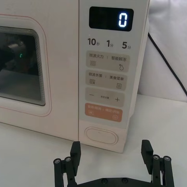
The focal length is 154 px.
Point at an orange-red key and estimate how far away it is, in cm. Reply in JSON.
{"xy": [103, 112], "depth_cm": 23.1}
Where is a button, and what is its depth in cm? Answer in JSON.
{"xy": [102, 135], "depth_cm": 25.1}
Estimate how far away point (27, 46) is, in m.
0.224
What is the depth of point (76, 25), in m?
0.190
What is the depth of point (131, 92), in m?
0.207
